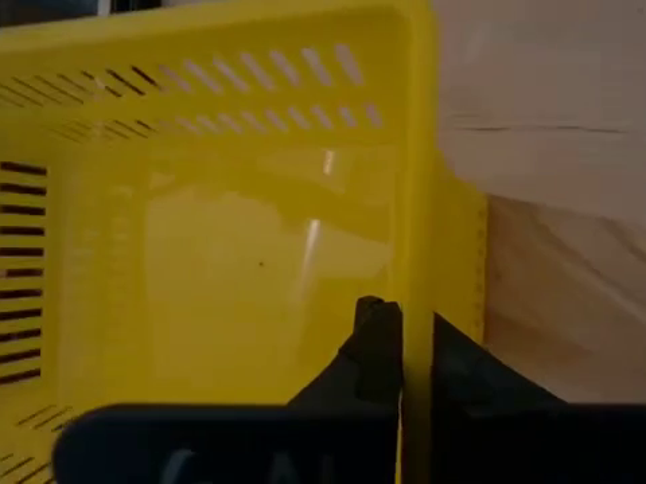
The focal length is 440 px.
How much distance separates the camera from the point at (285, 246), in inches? about 7.6in
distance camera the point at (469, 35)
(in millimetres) about 182mm
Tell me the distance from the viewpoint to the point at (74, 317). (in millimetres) about 230mm
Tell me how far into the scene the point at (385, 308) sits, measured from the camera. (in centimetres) about 9.6cm
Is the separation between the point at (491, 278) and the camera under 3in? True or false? false
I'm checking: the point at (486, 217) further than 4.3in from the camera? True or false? true
